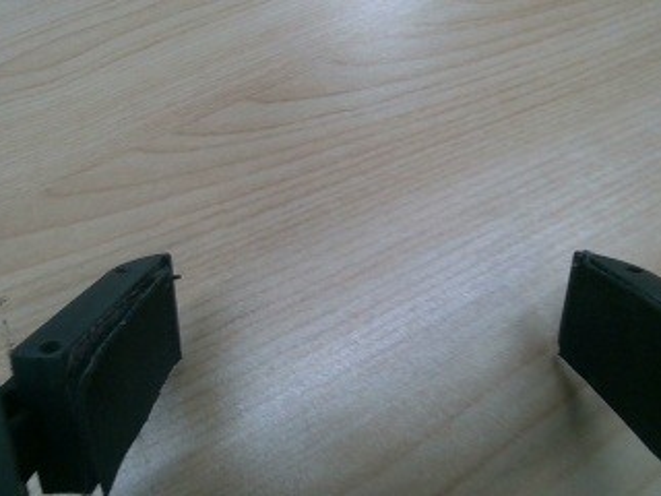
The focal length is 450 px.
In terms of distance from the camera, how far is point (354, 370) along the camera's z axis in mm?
102

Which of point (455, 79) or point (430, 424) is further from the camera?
point (455, 79)

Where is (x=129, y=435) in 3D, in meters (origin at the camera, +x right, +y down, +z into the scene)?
(-0.032, 0.030, 0.070)

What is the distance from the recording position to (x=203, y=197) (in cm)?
12.2

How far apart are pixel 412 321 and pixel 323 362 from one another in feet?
0.07

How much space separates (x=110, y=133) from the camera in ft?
0.43

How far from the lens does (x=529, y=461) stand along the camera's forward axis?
9.3 cm

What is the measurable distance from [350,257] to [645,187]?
8.1 centimetres

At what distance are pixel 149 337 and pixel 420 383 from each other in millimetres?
58

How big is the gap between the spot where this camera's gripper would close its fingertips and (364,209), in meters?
0.02

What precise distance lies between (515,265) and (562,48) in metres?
0.08

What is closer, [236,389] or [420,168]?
[236,389]

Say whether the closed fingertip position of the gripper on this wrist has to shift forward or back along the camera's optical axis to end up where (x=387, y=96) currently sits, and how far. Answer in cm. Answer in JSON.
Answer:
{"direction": "forward", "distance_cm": 2.2}

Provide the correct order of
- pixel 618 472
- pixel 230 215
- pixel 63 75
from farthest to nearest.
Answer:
pixel 63 75 → pixel 230 215 → pixel 618 472

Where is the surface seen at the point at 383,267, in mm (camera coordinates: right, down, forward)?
(13, 5, 112)

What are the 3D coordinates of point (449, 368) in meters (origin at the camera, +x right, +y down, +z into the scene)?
(0.027, 0.027, 0.102)

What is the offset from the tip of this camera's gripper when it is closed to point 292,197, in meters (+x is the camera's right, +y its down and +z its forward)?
(-0.017, -0.021, 0.007)

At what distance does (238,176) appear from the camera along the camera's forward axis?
124 mm

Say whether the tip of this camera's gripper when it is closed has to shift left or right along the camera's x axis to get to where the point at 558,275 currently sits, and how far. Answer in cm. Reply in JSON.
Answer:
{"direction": "right", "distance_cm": 4.9}

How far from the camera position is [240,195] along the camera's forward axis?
4.79 inches

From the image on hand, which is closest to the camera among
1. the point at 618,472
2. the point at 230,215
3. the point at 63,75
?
the point at 618,472

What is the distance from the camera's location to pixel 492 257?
0.11 metres

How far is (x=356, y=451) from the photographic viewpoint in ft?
0.31

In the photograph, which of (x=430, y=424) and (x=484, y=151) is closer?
(x=430, y=424)

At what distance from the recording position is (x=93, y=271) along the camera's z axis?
4.45 inches

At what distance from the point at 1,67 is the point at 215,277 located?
4.29 inches

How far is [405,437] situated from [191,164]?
0.09 metres
